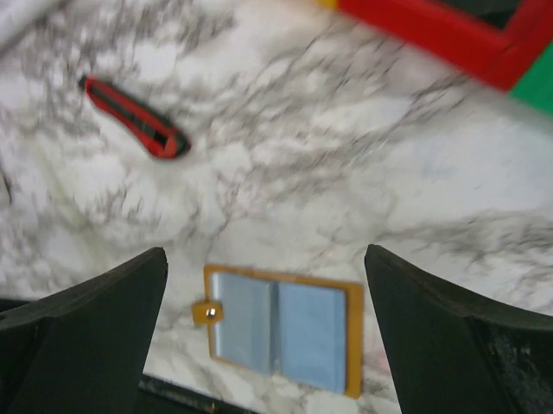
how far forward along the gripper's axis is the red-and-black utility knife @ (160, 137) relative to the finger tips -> 18.4 centimetres.
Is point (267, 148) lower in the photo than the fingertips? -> No.
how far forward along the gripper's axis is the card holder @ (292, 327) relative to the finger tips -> 3.3 centimetres.
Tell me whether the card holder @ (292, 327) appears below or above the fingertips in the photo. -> Below.
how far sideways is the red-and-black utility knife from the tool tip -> 10.7 centimetres left.
